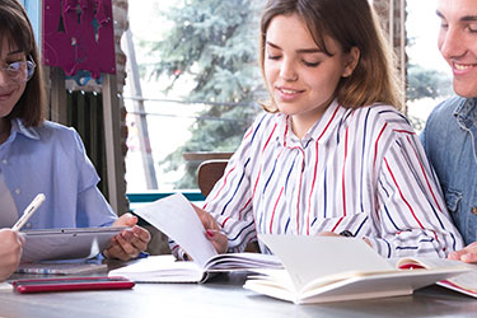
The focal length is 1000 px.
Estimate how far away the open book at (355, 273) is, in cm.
143.6
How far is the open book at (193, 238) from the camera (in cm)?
176.4
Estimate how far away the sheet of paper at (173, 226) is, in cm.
182.5
